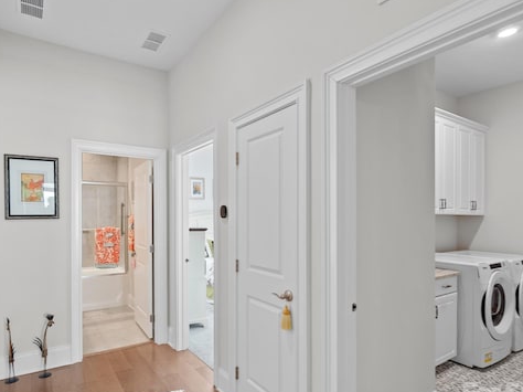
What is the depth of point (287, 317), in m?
1.897
